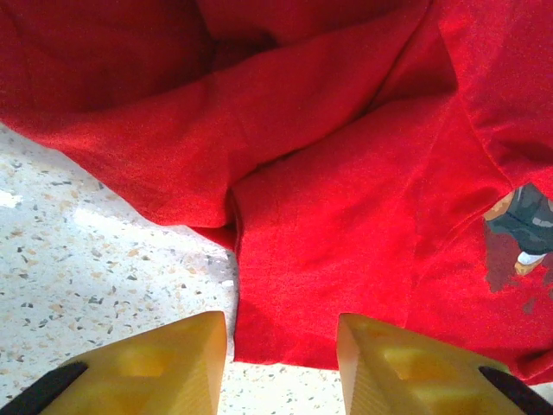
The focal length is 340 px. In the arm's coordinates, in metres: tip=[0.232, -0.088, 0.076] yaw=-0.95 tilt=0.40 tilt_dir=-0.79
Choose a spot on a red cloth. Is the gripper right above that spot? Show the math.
Red cloth: at (352, 131)
Going straight down, the gripper lands at: (237, 251)
Error right in the image ≈ 0.044 m
Error up in the image ≈ 0.045 m
Image right, in the arm's axes = (cos(yaw), sin(yaw)) = (cos(-0.95), sin(-0.95)) = (0.582, -0.813)
Image up, in the arm's axes = (-sin(yaw), cos(yaw)) = (0.813, 0.582)
Move = error right × image right + error up × image up = 0.044 × (0.582, -0.813) + 0.045 × (0.813, 0.582) = (0.062, -0.010) m
Target = tip + move = (0.232, -0.088) + (0.062, -0.010) = (0.294, -0.098) m
Distance to move = √(0.062² + (-0.010)²) = 0.063 m
Lined up (within 0.02 m)? 0.063 ≥ 0.02, so no
